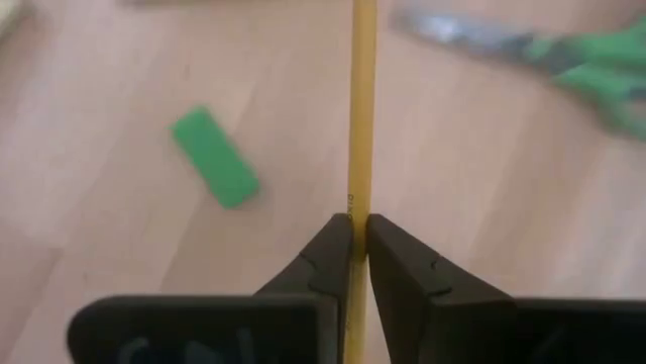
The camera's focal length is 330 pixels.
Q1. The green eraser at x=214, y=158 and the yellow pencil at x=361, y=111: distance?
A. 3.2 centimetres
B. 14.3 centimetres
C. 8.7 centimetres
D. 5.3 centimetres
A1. C

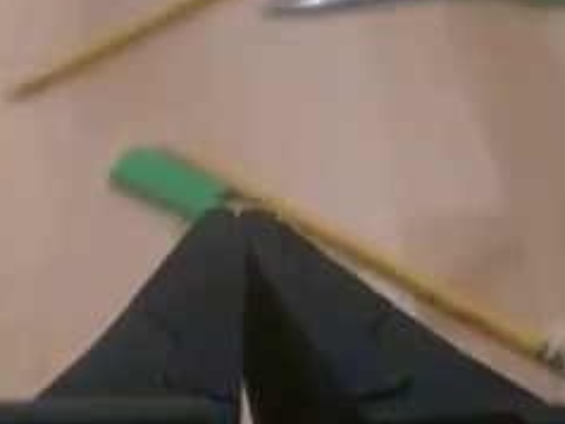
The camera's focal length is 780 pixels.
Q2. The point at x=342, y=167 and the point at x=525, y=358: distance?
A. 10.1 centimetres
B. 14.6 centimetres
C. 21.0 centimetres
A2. A

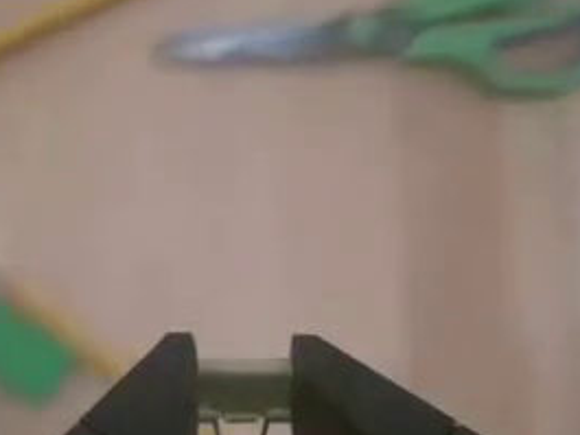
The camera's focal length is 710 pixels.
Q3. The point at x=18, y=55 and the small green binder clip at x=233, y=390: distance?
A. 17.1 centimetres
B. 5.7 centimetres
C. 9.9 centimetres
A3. A

